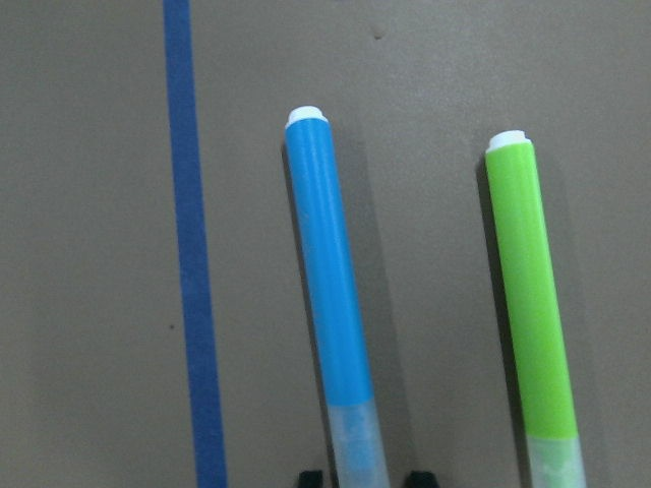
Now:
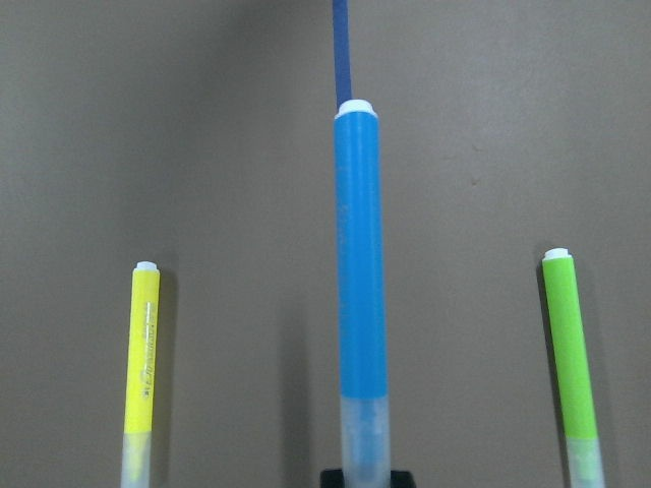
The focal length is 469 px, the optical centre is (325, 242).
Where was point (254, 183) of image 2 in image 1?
[19, 47]
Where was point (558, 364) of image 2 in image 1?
[512, 317]
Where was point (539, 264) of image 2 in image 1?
[481, 160]
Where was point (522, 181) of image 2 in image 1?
[451, 32]
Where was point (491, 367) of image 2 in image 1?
[406, 328]
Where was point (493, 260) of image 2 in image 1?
[408, 157]
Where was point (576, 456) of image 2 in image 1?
[542, 467]
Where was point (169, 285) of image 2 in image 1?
out of view
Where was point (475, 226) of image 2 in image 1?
[379, 103]
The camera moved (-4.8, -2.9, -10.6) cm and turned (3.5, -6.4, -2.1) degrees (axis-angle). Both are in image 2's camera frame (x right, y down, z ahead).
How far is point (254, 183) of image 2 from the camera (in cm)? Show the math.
Match in image 1: (19, 47)
Lens distortion: small
Corrected for the turn = (19, 47) rotated by (-3.5, 6.4, 2.1) degrees = (101, 81)
Disparity in x = 101 - 254 = -153 px
Pixels from centre = 101 - 325 = -224 px
Depth = (focal length * move right - pixels from centre * move ahead) / disparity = (469 * (-4.8) - (-224) * (-10.6)) / (-153) = (-2251.2 - 2374.4) / (-153) = -4625.6 / (-153) = 30.2 cm
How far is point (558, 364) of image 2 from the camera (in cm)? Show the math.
Match in image 1: (512, 317)
Lens distortion: small
Corrected for the turn = (512, 317) rotated by (-3.5, 6.4, 2.1) degrees = (575, 360)
Disparity in x = 575 - 558 = 17 px
Pixels from centre = 575 - 325 = 250 px
Depth = (focal length * move right - pixels from centre * move ahead) / disparity = (469 * (-4.8) - 250 * (-10.6)) / 17 = (-2251.2 - (-2650)) / 17 = 398.8 / 17 = 23.5 cm
